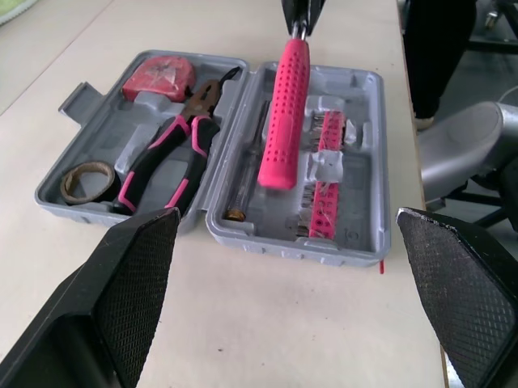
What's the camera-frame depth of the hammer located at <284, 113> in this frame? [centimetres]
~20.5 centimetres

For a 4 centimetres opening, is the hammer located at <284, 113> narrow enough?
yes

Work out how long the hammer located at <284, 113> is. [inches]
~4.1 inches

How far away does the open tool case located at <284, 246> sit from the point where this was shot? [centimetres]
~20.1 centimetres

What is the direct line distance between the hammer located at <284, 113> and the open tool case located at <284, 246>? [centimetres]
~8.5 centimetres

